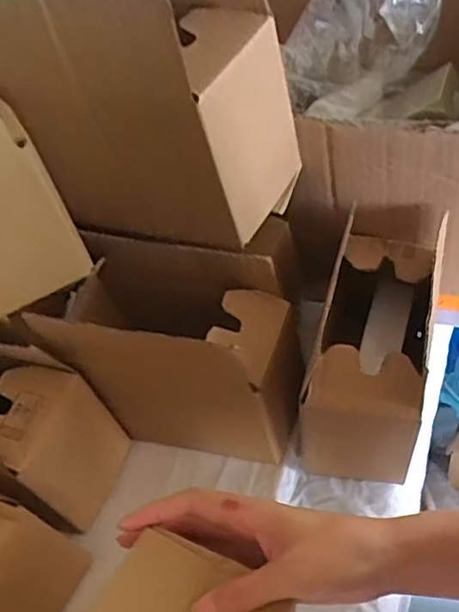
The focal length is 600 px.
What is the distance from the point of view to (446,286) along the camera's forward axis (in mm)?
569

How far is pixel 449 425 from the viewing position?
3.521 feet

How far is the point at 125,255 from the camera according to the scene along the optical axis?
52.6 centimetres

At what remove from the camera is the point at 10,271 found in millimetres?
480

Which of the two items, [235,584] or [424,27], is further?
[424,27]

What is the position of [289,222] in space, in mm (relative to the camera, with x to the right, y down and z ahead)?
(59, -68, 572)

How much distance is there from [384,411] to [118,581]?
22.1 cm

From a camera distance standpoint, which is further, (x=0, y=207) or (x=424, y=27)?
(x=424, y=27)

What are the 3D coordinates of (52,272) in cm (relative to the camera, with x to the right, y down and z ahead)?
(-12.3, -1.5, 49.3)

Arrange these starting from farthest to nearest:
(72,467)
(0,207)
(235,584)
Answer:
(72,467) → (0,207) → (235,584)

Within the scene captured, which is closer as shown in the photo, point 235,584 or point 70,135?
point 235,584

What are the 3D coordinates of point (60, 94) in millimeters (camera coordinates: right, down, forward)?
(-99, -123, 460)

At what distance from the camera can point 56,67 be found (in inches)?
17.44

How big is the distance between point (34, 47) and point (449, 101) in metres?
0.380

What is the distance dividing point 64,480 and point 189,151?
0.268 meters

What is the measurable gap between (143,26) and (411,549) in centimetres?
32.2

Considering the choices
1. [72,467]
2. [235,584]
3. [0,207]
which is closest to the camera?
[235,584]

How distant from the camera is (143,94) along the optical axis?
16.81 inches

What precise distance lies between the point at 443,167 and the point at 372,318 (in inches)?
6.15

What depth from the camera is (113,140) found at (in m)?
0.469

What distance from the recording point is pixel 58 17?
417 millimetres

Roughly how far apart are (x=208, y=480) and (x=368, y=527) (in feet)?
0.843

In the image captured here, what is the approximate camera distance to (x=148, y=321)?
0.601m
